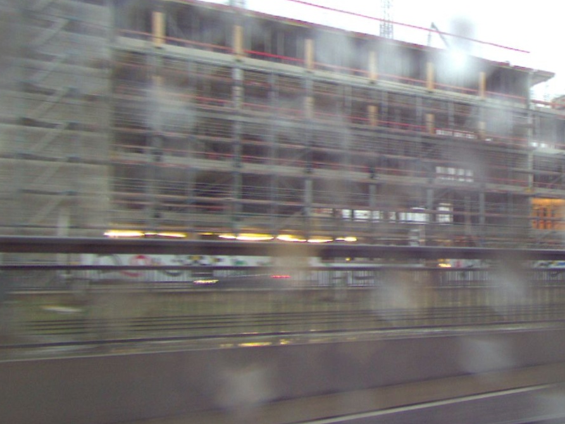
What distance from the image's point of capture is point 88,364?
7656mm

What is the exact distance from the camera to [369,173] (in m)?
50.2

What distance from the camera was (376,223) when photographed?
49.5 metres

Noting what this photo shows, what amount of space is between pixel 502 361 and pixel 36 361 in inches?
255

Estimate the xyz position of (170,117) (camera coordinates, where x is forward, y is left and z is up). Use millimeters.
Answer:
(48969, 7812, 6575)

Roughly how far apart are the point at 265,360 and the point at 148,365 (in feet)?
4.70

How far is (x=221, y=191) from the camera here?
51.2 metres

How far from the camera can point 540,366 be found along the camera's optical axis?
382 inches

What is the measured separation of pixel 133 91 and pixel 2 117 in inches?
1439

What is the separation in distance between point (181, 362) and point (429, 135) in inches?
1838

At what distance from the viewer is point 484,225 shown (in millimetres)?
53020

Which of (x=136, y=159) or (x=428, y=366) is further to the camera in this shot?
(x=136, y=159)

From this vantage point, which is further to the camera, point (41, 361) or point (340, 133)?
point (340, 133)

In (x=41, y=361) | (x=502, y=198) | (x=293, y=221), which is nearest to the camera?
(x=41, y=361)

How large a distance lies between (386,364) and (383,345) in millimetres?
261

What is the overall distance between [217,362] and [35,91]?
3919 cm

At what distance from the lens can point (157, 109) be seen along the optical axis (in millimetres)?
45502

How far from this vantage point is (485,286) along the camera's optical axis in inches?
1214

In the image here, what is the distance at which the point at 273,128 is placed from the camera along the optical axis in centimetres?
5113

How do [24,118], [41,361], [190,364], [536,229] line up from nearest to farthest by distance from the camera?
[41,361] < [190,364] < [24,118] < [536,229]

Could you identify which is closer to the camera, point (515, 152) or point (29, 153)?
point (29, 153)

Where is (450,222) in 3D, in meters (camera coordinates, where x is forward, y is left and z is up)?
(52.07, -14.41, -0.77)

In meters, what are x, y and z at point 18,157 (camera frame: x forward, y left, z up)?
(42.81, 15.77, 3.10)
